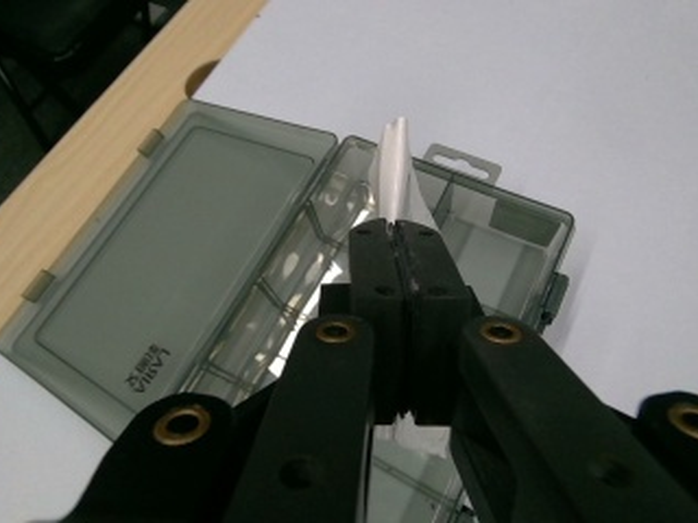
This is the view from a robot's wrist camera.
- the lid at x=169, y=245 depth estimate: 29.0 cm.
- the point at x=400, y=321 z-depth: 8.4 cm.
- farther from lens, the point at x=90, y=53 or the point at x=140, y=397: The point at x=90, y=53.
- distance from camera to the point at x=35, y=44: 75.5 cm.
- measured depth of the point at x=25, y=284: 32.3 cm.
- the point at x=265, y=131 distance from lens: 30.3 cm.
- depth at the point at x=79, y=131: 37.6 cm.
